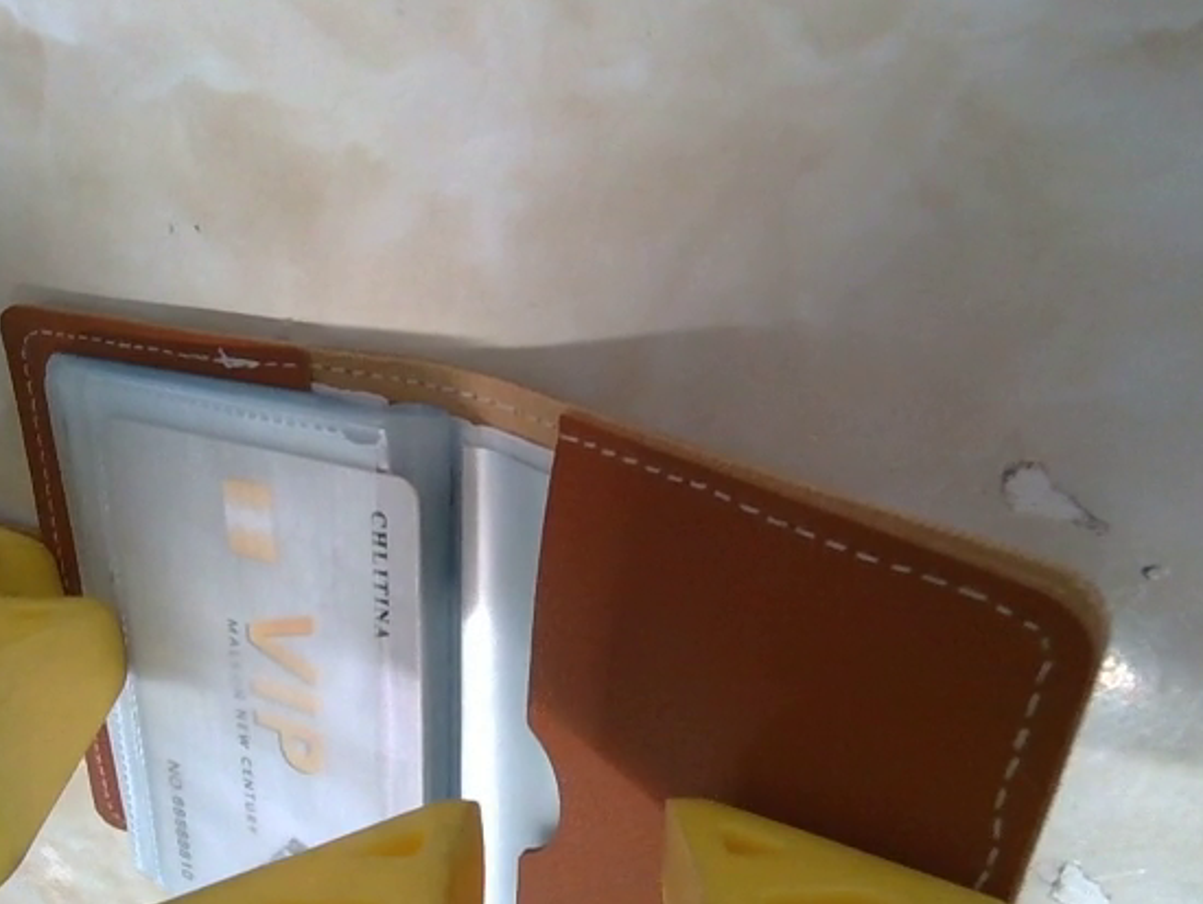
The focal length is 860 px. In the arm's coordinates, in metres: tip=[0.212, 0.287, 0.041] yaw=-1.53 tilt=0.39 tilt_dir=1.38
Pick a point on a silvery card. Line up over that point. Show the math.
Silvery card: pixel (499, 638)
Where the gripper would land: (615, 767)
Gap right in the image ≈ -0.021 m
Gap up in the image ≈ 0.008 m
Image right, in the arm's axes = (cos(yaw), sin(yaw)) = (cos(-1.53), sin(-1.53)) = (0.041, -0.999)
Image up, in the arm's axes = (-sin(yaw), cos(yaw)) = (0.999, 0.041)
Move = gap right × image right + gap up × image up = -0.021 × (0.041, -0.999) + 0.008 × (0.999, 0.041) = (0.007, 0.021) m
Target = tip + move = (0.212, 0.287) + (0.007, 0.021) = (0.219, 0.308) m
Distance to move = √(0.007² + 0.021²) = 0.022 m
Already lined up (within 0.02 m)? 0.022 ≥ 0.02, so no
